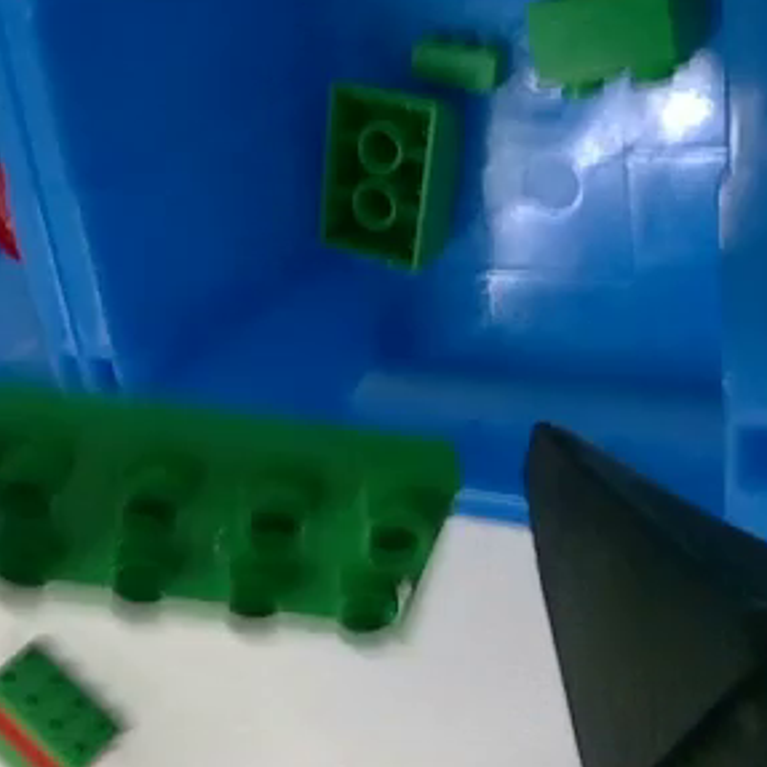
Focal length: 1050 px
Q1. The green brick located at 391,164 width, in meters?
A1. about 0.04 meters

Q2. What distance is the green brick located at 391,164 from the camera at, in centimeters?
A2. about 28 centimeters

